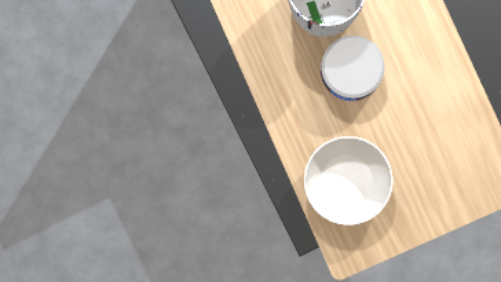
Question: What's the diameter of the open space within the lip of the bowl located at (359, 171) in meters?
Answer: 0.11

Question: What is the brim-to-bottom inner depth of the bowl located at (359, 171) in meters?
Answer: 0.03

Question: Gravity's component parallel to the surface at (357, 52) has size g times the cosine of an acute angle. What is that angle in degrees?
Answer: 90

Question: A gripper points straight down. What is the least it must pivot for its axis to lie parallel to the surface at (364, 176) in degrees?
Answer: 89

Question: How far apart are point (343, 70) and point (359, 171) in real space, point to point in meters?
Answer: 0.14

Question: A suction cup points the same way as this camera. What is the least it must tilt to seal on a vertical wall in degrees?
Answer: 83

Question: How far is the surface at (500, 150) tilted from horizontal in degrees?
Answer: 0

